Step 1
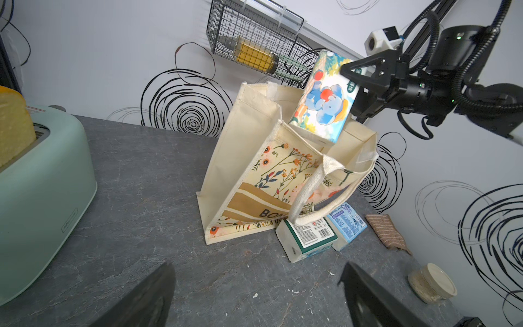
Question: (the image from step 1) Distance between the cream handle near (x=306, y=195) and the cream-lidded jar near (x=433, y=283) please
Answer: 0.489 meters.

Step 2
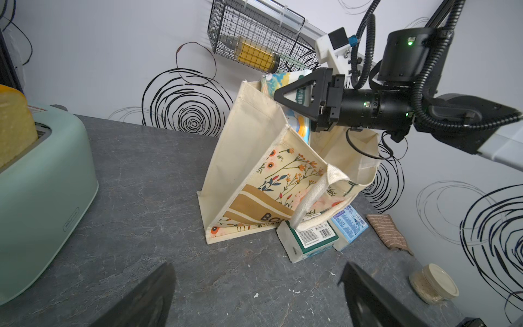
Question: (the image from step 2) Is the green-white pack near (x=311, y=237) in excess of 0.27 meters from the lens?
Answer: Yep.

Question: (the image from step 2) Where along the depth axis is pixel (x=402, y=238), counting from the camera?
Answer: 0.660 meters.

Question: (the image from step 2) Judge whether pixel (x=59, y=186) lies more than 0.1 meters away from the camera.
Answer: Yep.

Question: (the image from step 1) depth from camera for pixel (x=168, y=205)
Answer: 0.432 meters.

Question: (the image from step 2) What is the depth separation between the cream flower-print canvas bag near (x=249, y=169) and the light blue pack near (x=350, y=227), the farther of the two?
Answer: 0.221 meters.

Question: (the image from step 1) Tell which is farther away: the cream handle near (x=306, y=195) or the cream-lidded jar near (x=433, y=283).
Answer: The cream-lidded jar.

